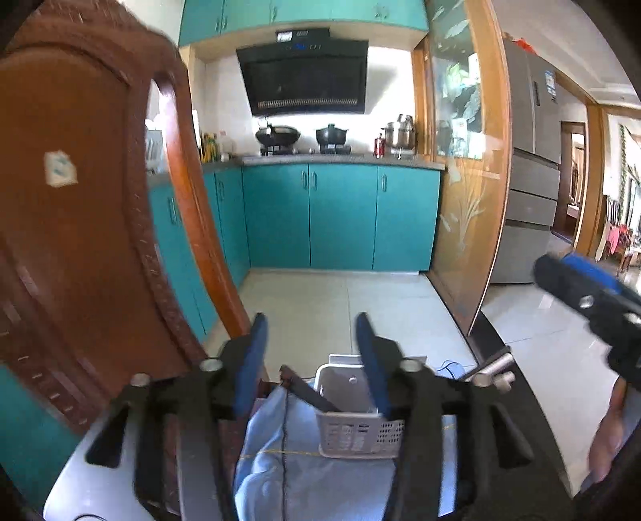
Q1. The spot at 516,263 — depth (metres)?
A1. I'd estimate 1.343 m.

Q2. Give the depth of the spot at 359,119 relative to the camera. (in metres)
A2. I'd say 1.688 m.

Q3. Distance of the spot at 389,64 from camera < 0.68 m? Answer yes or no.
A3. no

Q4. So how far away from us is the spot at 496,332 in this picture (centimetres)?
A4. That's 101.9 cm.

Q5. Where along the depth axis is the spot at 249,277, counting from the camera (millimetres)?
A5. Maybe 1677 mm.

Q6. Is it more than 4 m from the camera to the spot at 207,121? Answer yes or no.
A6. no

